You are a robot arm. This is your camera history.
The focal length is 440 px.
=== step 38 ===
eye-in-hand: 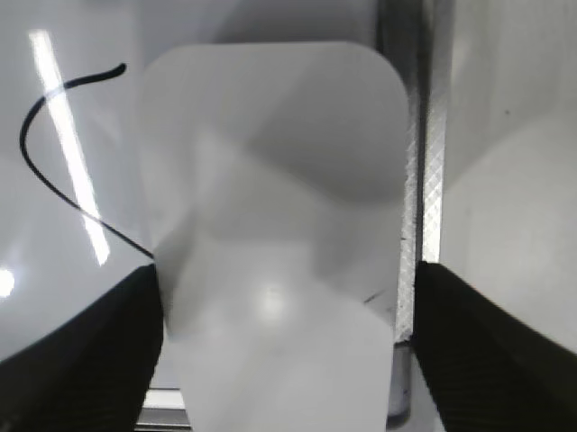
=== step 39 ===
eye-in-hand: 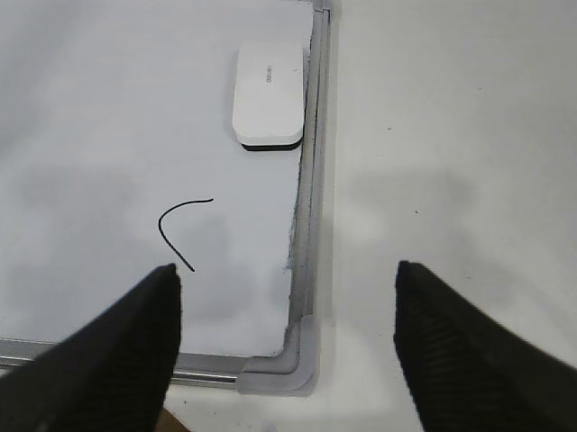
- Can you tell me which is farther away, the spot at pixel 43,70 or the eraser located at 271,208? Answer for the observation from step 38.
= spot at pixel 43,70
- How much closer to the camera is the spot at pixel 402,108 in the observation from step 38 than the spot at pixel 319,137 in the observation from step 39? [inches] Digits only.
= 12.2
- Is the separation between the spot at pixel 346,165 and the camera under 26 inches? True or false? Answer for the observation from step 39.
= True.
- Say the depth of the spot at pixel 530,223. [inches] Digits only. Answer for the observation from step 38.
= 5.5
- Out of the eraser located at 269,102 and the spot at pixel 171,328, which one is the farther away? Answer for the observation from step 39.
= eraser located at 269,102
